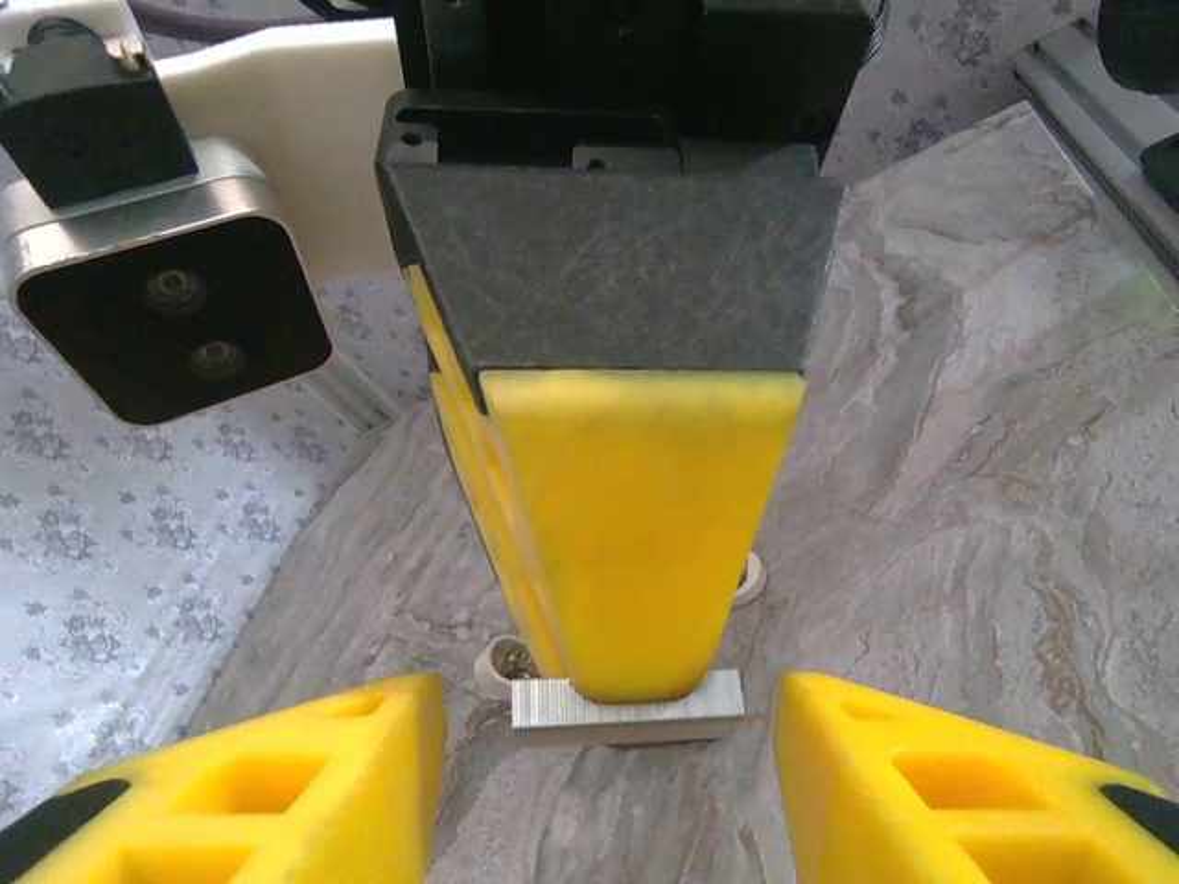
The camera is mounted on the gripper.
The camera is 25.8 cm above the work surface.
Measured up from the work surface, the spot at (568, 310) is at 23.0 cm.
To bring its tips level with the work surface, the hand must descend 18.8 cm.
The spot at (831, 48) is 22.6 cm above the work surface.
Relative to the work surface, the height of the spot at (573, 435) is 22.3 cm.
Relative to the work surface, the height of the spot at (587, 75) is 24.2 cm.
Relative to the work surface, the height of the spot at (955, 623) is 0.0 cm.
